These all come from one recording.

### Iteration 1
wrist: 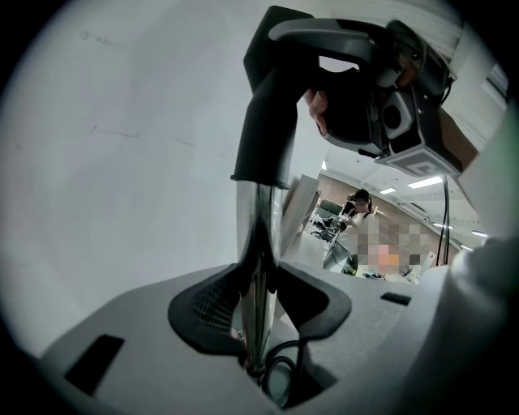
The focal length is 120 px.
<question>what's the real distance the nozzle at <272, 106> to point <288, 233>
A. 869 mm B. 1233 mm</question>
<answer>A</answer>
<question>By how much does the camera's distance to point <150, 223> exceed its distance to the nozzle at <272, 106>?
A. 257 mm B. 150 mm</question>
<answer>B</answer>
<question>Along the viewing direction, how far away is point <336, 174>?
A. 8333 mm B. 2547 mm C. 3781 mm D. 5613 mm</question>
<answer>D</answer>

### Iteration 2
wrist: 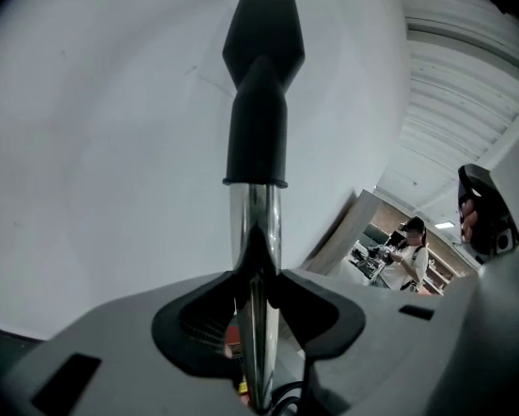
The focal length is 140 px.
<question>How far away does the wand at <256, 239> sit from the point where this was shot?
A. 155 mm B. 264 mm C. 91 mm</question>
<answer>C</answer>
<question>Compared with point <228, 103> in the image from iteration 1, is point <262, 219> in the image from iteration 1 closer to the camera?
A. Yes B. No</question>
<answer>A</answer>
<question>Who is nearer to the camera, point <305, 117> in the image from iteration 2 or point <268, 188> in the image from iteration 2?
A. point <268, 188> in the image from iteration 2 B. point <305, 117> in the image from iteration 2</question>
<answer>A</answer>
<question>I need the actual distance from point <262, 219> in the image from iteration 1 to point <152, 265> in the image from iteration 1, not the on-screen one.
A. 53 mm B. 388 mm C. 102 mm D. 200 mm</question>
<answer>B</answer>
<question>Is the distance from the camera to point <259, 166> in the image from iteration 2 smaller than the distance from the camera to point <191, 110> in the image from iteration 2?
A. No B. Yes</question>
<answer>B</answer>
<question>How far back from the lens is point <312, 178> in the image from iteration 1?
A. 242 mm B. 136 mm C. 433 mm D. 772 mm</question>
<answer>D</answer>
